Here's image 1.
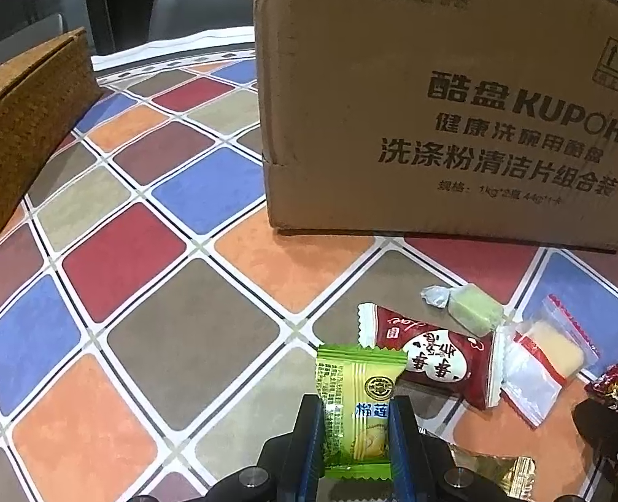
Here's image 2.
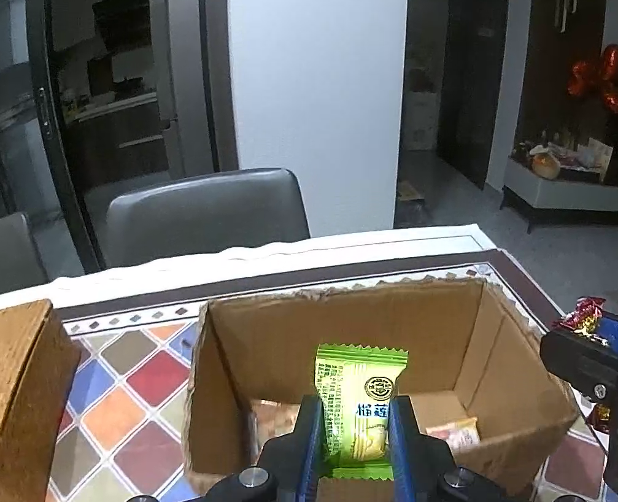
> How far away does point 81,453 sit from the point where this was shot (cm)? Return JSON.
{"estimate_cm": 31.5}
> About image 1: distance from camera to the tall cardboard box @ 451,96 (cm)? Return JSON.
{"estimate_cm": 13.7}
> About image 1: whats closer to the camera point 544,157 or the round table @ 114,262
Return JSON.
{"estimate": "point 544,157"}
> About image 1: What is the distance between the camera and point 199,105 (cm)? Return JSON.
{"estimate_cm": 32.7}
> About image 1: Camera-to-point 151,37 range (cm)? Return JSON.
{"estimate_cm": 54.2}
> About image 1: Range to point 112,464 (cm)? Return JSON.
{"estimate_cm": 12.5}
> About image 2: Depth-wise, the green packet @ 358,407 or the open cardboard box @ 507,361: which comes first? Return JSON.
{"estimate": "green packet"}
